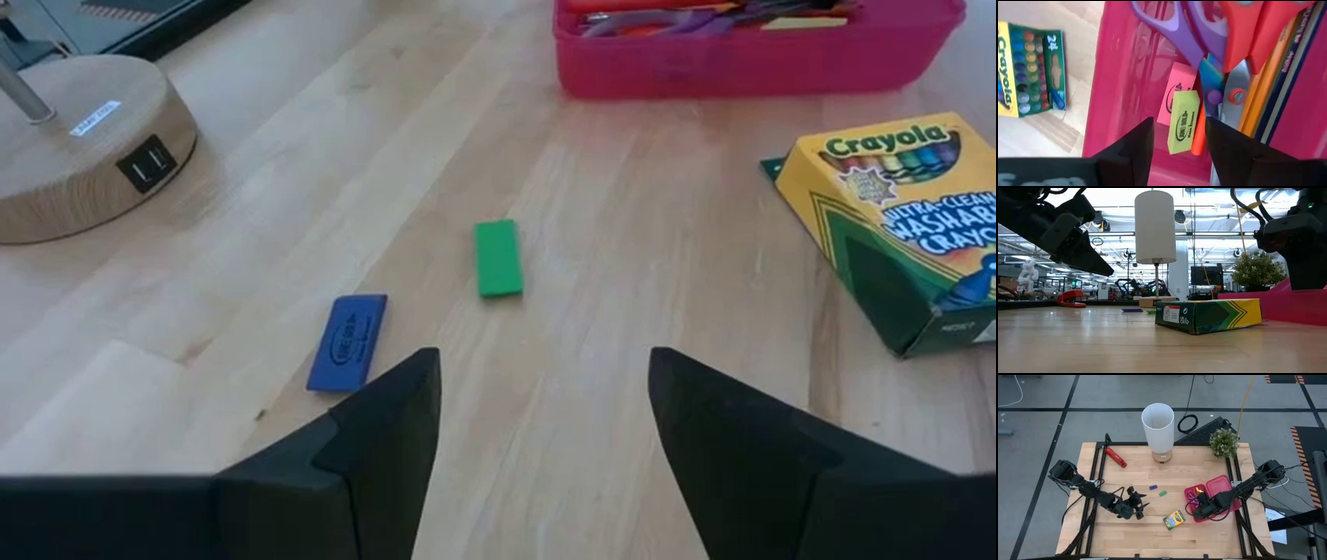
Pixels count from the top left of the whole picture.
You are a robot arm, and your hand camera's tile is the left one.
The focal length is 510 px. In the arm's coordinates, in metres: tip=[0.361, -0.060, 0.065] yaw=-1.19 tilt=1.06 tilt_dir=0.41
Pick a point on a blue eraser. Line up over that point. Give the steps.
Blue eraser: pixel (347, 340)
Where the gripper would land: (545, 489)
Error right in the image ~ -0.076 m
Error up in the image ~ 0.057 m
Image right, in the arm's axes = (cos(yaw), sin(yaw)) = (cos(-1.19), sin(-1.19)) = (0.372, -0.928)
Image up, in the arm's axes = (-sin(yaw), cos(yaw)) = (0.928, 0.372)
Move = error right * image right + error up * image up = -0.076 * (0.372, -0.928) + 0.057 * (0.928, 0.372) = (0.025, 0.092) m
Target = tip + move = (0.361, -0.060) + (0.025, 0.092) = (0.386, 0.032) m
Distance to move = sqrt(0.025**2 + 0.092**2) = 0.095 m
Lined up before the move (within 0.02 m)? 0.095 >= 0.02, so no
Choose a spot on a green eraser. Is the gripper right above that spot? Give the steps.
Green eraser: pixel (498, 256)
Where the gripper would land: (545, 489)
Error right in the image ~ -0.015 m
Error up in the image ~ 0.100 m
Image right, in the arm's axes = (cos(yaw), sin(yaw)) = (cos(-1.19), sin(-1.19)) = (0.372, -0.928)
Image up, in the arm's axes = (-sin(yaw), cos(yaw)) = (0.928, 0.372)
Move = error right * image right + error up * image up = -0.015 * (0.372, -0.928) + 0.100 * (0.928, 0.372) = (0.087, 0.051) m
Target = tip + move = (0.361, -0.060) + (0.087, 0.051) = (0.448, -0.009) m
Distance to move = sqrt(0.087**2 + 0.051**2) = 0.101 m
Lined up (within 0.02 m)? 0.101 >= 0.02, so no
